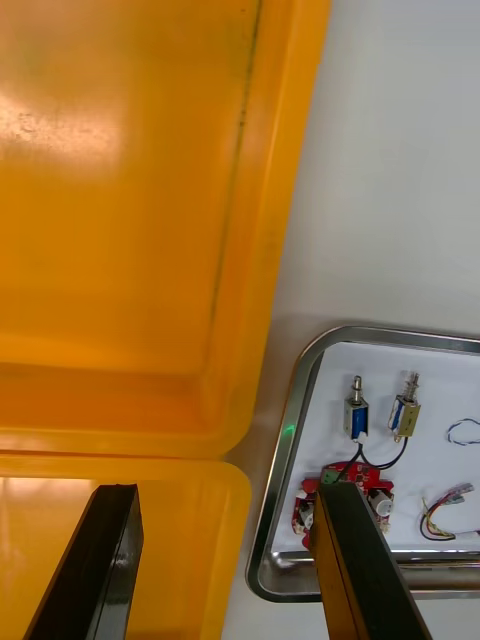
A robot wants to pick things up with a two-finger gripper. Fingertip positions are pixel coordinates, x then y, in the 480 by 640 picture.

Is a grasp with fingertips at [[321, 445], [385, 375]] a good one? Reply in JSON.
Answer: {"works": true}

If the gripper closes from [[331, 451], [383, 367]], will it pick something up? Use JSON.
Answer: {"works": true}

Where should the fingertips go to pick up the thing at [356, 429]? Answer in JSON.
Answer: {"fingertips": [[330, 416], [377, 404]]}

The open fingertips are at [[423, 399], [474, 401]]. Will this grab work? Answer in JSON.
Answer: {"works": false, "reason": "misses"}

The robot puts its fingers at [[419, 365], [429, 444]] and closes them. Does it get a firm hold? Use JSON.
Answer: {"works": false, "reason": "slips"}

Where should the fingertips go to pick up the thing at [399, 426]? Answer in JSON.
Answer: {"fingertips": [[396, 374], [410, 451]]}

